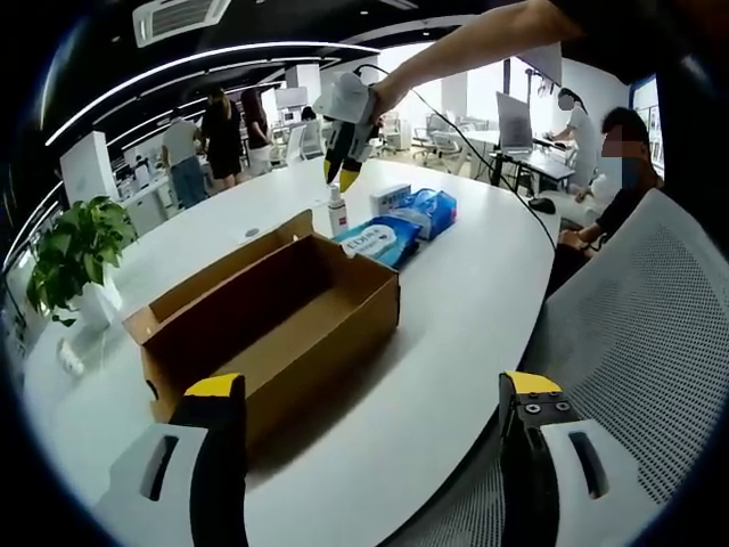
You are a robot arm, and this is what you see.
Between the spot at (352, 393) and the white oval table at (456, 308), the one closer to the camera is the spot at (352, 393).
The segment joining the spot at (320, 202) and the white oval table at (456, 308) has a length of 484 millimeters.
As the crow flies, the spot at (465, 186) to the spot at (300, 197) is 530 millimeters.
